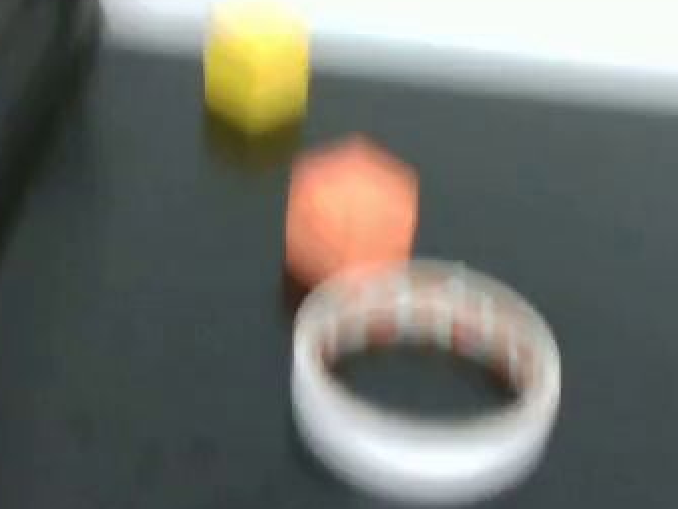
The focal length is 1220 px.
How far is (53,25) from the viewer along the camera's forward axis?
616mm

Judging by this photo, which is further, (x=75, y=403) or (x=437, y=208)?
(x=437, y=208)

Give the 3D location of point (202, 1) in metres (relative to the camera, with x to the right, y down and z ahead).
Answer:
(-0.079, -0.146, 0.709)

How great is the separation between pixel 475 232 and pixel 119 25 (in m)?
0.243

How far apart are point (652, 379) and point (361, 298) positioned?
125 mm

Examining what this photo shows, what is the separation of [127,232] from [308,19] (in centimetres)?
23.9

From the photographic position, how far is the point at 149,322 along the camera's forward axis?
48.2 cm

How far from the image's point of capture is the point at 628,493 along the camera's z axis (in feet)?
1.460

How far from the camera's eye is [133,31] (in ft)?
2.210

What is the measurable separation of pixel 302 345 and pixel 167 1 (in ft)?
1.050

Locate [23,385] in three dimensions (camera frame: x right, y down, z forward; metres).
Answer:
(-0.113, 0.047, 0.445)

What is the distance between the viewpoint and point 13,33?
0.618m

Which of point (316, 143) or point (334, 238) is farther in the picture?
point (316, 143)

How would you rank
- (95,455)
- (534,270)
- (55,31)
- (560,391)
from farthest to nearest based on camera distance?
1. (55,31)
2. (534,270)
3. (560,391)
4. (95,455)

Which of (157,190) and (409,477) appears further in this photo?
(157,190)

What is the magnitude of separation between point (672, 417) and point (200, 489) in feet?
0.630

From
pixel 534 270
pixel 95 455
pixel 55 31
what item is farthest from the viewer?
pixel 55 31

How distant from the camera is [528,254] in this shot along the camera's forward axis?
0.558m

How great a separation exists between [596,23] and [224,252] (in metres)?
0.305

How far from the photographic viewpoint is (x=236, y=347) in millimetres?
479

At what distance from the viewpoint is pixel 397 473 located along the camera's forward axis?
433mm

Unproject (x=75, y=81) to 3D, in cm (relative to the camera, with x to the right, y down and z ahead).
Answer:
(-13.3, -8.7, 62.3)

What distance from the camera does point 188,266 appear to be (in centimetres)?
51.5
